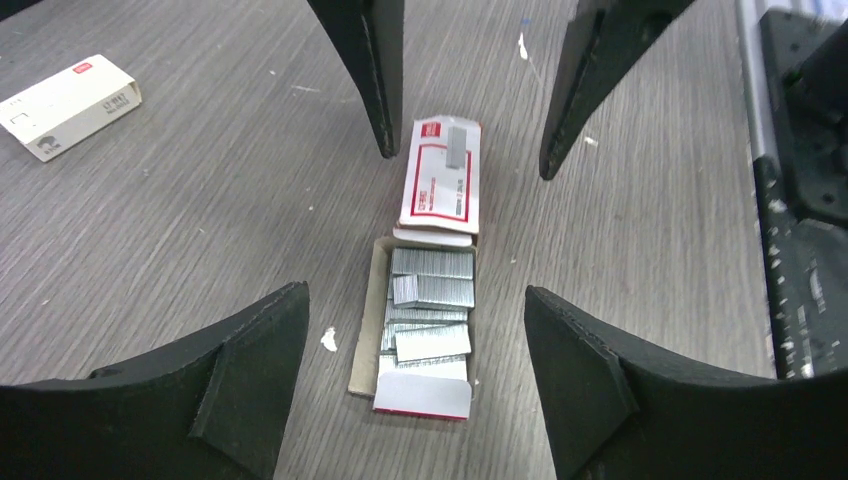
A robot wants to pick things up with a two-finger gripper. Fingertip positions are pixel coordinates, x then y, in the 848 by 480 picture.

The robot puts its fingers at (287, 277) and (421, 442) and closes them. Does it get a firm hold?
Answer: No

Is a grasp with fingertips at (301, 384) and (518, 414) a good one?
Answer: No

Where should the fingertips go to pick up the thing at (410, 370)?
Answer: [[353, 241], [496, 261]]

